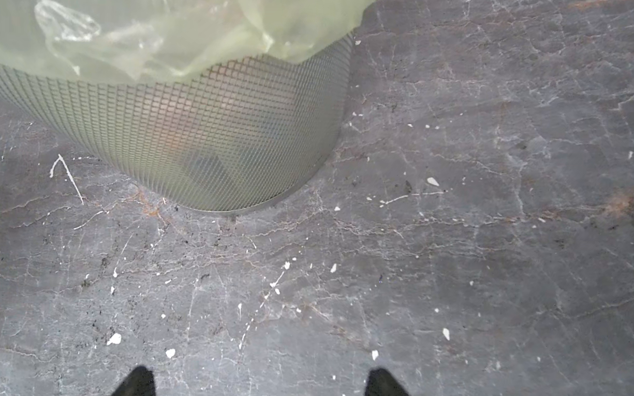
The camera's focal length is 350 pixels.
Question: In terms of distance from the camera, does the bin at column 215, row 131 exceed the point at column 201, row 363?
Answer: no

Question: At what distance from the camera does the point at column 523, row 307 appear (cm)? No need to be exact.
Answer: 27 cm.

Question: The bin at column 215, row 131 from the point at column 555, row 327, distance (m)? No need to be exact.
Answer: Estimated: 0.25 m.

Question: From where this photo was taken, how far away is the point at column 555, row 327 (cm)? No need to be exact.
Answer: It's roughly 26 cm from the lens.

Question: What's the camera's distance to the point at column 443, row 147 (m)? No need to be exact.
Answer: Looks like 0.30 m.

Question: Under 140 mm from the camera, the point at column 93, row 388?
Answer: no

